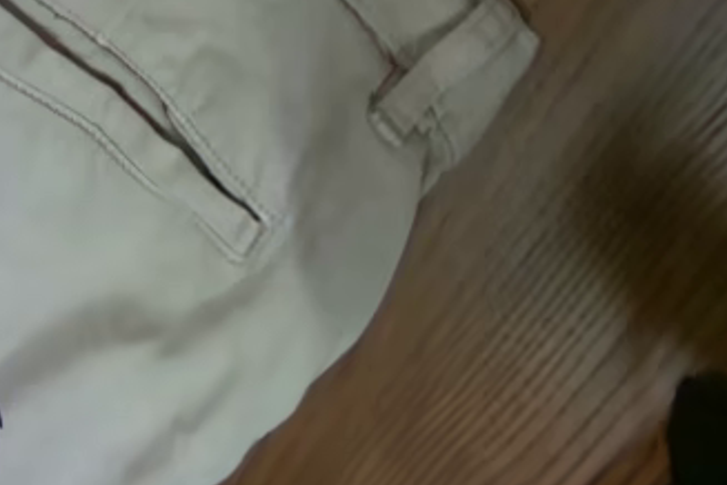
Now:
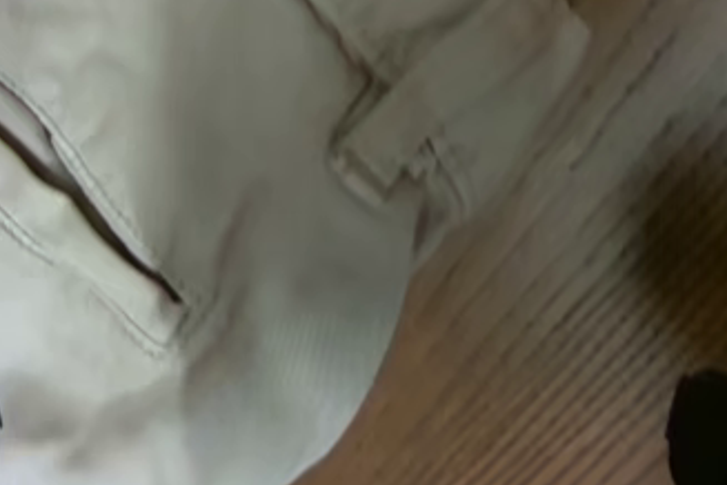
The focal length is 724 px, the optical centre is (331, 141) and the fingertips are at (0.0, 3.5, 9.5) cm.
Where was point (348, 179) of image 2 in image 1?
[380, 127]
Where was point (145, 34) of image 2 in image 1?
[240, 36]
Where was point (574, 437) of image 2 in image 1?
[535, 352]
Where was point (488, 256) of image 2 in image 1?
[470, 207]
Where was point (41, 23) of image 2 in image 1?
[165, 28]
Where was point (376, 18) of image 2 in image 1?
[400, 25]
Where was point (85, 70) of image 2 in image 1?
[195, 60]
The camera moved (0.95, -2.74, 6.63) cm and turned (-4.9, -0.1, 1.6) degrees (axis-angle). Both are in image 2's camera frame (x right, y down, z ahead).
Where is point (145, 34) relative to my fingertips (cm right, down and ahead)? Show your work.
Same point in image 1: (240, 36)
Lens distortion: small
Corrected for the turn = (240, 36) rotated by (4.9, 0.1, -1.6) degrees = (236, -26)
Disparity in x = 236 - 145 = 91 px
Pixels from centre = 236 - 331 = -95 px
Depth = (focal length * move right - pixels from centre * move ahead) / disparity = (724 * 0.95 - (-95) * 6.63) / 91 = (687.8 - (-629.85)) / 91 = 1317.65 / 91 = 14.5 cm
Right of the camera = (x - centre x) * depth / focal length = (145 - 331) * 14.5 / 724 = -3.7 cm
Down from the camera = (y - centre y) * depth / focal length = (34 - 141) * 14.5 / 724 = -2.1 cm
Offset = (right, down, depth) - fingertips = (-3.7, -2.1, 14.5) - (0.0, 3.5, 9.5) = (-3.7, -5.6, 5.0) cm
Between the fingers? no
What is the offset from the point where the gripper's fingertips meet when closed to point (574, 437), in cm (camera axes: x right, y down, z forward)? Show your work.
Same point in image 1: (535, 352)
Lens distortion: small
Corrected for the turn = (535, 352) rotated by (4.9, 0.1, -1.6) degrees = (537, 281)
Disparity in y = 281 - 437 = -156 px
Pixels from centre = 281 - 141 = 140 px
Depth = (focal length * move down - pixels from centre * move ahead) / disparity = (724 * (-2.74) - 140 * 6.63) / (-156) = (-1983.76 - 928.2) / (-156) = -2911.96 / (-156) = 18.7 cm
Right of the camera = (x - centre x) * depth / focal length = (574 - 331) * 18.7 / 724 = 6.3 cm
Down from the camera = (y - centre y) * depth / focal length = (437 - 141) * 18.7 / 724 = 7.6 cm
Offset = (right, down, depth) - fingertips = (6.3, 7.6, 18.7) - (0.0, 3.5, 9.5) = (6.3, 4.1, 9.2) cm
Between the fingers? no
